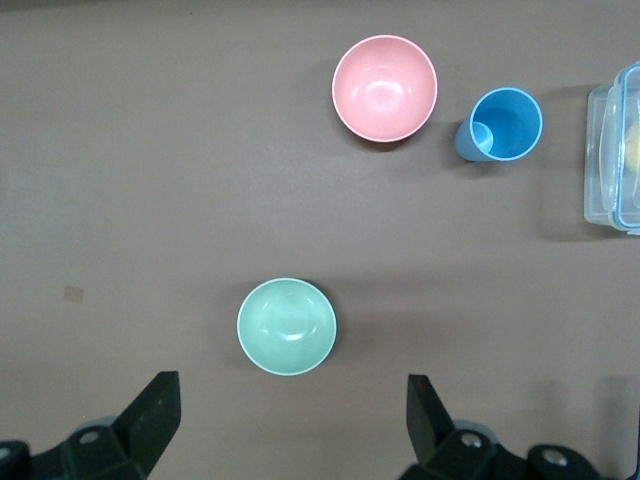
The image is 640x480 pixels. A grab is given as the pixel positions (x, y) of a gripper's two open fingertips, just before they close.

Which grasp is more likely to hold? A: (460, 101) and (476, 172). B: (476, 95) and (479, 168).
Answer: B

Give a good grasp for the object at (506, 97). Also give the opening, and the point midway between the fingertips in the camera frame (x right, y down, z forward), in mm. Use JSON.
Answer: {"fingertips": [[475, 95], [495, 166]], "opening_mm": 90, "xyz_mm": [201, -136, 474]}

